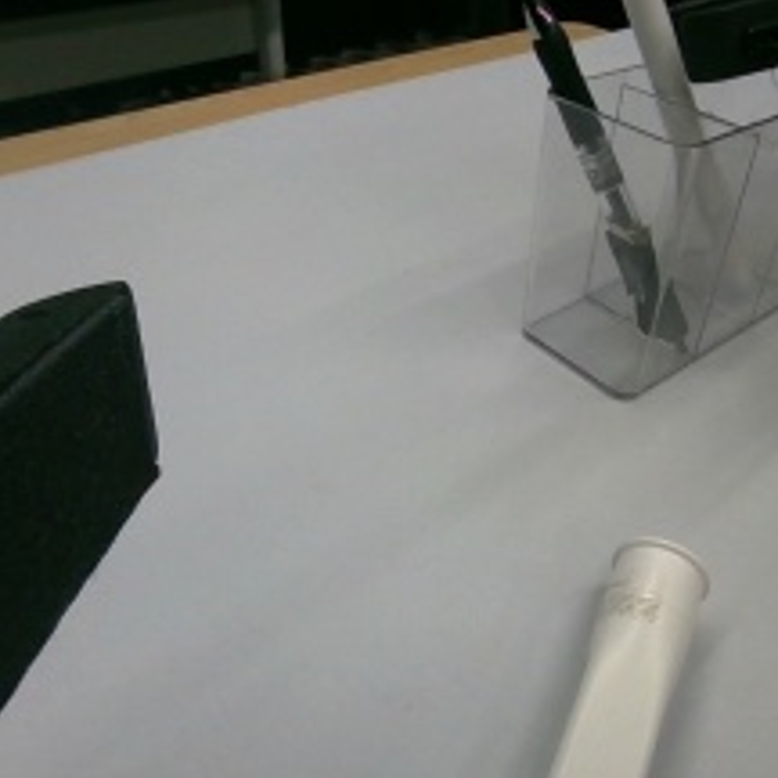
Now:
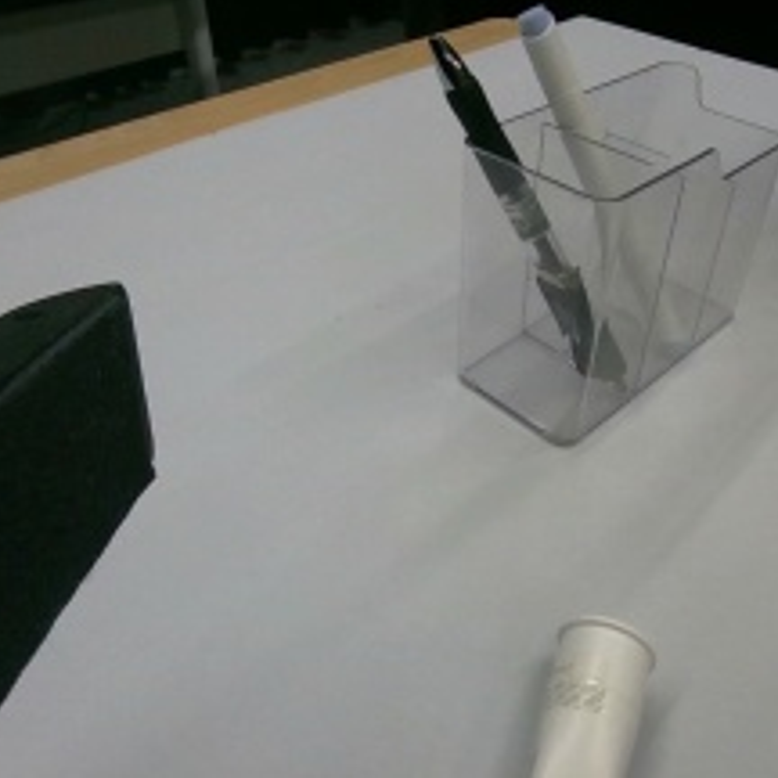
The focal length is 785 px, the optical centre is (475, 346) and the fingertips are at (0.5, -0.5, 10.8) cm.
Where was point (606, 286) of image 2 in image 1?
[676, 238]
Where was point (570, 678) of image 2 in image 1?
[626, 590]
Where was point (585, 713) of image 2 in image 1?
[640, 623]
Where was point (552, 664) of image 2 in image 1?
[606, 583]
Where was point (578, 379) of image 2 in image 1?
[640, 339]
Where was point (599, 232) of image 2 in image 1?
[675, 179]
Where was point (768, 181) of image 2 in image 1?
out of view
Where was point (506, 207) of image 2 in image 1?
[582, 158]
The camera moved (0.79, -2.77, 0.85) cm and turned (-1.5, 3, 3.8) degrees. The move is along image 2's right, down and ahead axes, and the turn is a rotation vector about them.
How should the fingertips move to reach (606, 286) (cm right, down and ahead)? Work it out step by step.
In image 1: (676, 238)
Lens distortion: small
With the camera's turn undone = (676, 238) rotated by (1.5, -3, -3.8) degrees = (625, 207)
Shift in y = 207 − 286 = -79 px
Pixels from centre = 207 − 346 = -139 px
Depth = (focal length × move down − pixels from centre × move ahead) ÷ shift = (785 × (-2.77) − (-139) × 0.85) ÷ (-79) = (-2174.45 − (-118.15)) ÷ (-79) = -2056.3 ÷ (-79) = 26.0 cm
Right of the camera = (x − centre x) × depth ÷ focal length = (606 − 475) × 26.0 ÷ 785 = 4.3 cm
Down from the camera = (y − centre y) × depth ÷ focal length = (286 − 346) × 26.0 ÷ 785 = -2.0 cm
Offset = (right, down, depth) − fingertips = (4.3, -2.0, 26.0) − (0.5, -0.5, 10.8) = (3.8, -1.5, 15.2) cm
Between the fingers? no
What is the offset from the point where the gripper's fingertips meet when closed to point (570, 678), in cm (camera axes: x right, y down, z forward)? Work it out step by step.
In image 1: (626, 590)
Lens distortion: small
With the camera's turn undone = (626, 590) rotated by (1.5, -3, -3.8) degrees = (598, 557)
Shift in y = 557 − 678 = -121 px
Pixels from centre = 557 − 346 = 211 px
Depth = (focal length × move down − pixels from centre × move ahead) ÷ shift = (785 × (-2.77) − 211 × 0.85) ÷ (-121) = (-2174.45 − 179.35) ÷ (-121) = -2353.8 ÷ (-121) = 19.5 cm
Right of the camera = (x − centre x) × depth ÷ focal length = (570 − 475) × 19.5 ÷ 785 = 2.4 cm
Down from the camera = (y − centre y) × depth ÷ focal length = (678 − 346) × 19.5 ÷ 785 = 8.2 cm
Offset = (right, down, depth) − fingertips = (2.4, 8.2, 19.5) − (0.5, -0.5, 10.8) = (1.9, 8.7, 8.7) cm
Between the fingers? no
